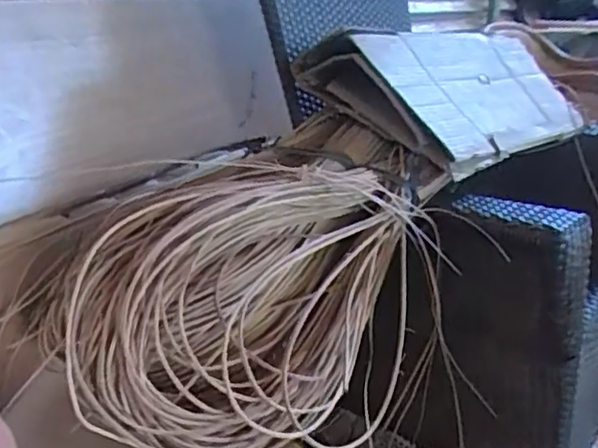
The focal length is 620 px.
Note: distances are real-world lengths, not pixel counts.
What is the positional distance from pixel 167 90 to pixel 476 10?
151.6 centimetres

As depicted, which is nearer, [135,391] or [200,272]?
[135,391]

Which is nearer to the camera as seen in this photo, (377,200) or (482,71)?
(377,200)

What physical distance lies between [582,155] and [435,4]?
46.64 inches

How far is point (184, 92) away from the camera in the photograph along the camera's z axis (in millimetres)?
1274

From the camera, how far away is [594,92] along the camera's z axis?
1.664 metres

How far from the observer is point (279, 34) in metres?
1.018

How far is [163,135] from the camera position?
1.267 meters

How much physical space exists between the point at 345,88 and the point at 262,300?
37.3 cm

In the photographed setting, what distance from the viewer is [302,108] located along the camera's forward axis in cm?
104.4

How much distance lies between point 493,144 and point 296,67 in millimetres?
326

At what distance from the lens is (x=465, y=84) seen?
0.980 m

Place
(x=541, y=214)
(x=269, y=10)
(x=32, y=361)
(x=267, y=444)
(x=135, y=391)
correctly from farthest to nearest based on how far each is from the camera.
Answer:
(x=269, y=10), (x=32, y=361), (x=541, y=214), (x=267, y=444), (x=135, y=391)

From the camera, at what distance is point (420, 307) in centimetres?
82.8

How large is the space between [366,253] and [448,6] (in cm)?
173.2

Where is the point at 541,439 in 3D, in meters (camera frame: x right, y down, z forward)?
(0.346, 0.308, 0.873)

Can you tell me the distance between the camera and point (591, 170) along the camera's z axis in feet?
3.608

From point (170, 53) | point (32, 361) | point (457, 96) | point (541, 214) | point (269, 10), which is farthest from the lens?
point (170, 53)

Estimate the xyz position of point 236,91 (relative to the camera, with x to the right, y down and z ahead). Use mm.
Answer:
(-125, -265, 1256)

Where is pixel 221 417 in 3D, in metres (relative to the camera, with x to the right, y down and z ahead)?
(-0.072, 0.180, 0.582)

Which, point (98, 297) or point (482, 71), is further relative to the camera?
point (482, 71)

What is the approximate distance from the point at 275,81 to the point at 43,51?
364 mm

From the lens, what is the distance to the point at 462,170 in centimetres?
82.1
